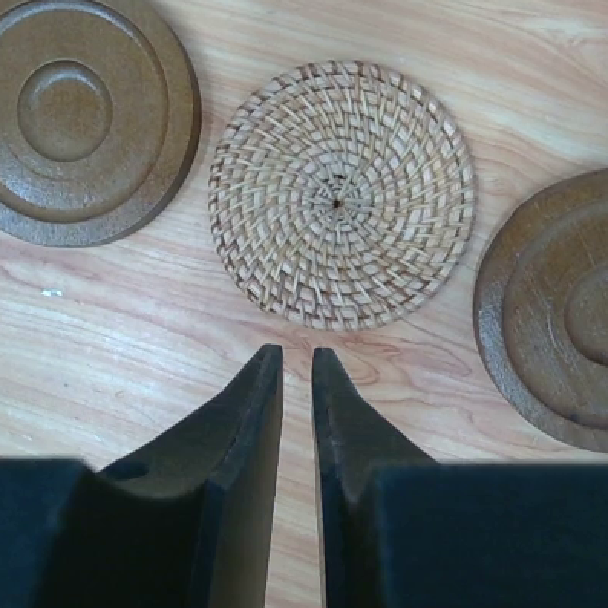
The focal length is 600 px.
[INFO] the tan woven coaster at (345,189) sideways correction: right 1.6 centimetres
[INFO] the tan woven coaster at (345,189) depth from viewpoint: 23.6 centimetres
